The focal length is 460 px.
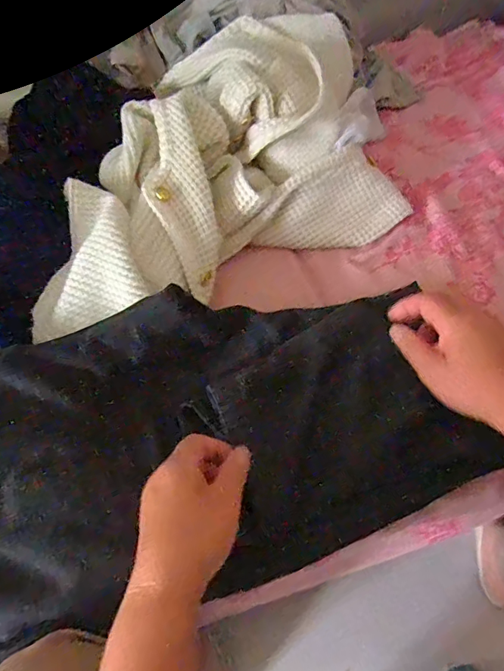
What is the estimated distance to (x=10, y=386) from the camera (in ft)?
1.347

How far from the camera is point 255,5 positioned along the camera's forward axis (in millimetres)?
615

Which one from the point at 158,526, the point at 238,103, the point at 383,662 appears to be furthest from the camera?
the point at 383,662

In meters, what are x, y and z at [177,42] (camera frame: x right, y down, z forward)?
(-0.106, -0.419, 0.661)

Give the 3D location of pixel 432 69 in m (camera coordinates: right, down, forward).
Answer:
(0.294, -0.433, 0.753)

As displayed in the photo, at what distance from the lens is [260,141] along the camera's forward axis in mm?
526

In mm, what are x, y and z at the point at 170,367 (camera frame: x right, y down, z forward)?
(-77, 30, 436)

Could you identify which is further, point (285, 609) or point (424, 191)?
point (285, 609)

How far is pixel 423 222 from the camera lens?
0.566 metres

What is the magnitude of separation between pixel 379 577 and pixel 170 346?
0.503 meters

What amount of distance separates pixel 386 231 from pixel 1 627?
21.17 inches

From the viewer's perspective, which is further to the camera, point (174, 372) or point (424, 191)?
point (424, 191)

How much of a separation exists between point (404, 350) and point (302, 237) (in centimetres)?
20.9

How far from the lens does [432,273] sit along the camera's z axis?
53.7 centimetres

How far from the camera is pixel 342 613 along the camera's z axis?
0.679m

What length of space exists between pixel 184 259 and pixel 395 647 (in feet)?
2.014

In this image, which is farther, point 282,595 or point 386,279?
point 282,595

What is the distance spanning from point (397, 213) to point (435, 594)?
0.540m

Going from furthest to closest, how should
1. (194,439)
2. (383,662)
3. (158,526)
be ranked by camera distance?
(383,662) → (194,439) → (158,526)

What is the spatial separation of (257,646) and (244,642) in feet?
0.062

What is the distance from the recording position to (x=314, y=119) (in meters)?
0.536

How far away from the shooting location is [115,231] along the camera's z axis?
1.515ft

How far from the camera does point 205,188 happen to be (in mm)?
503
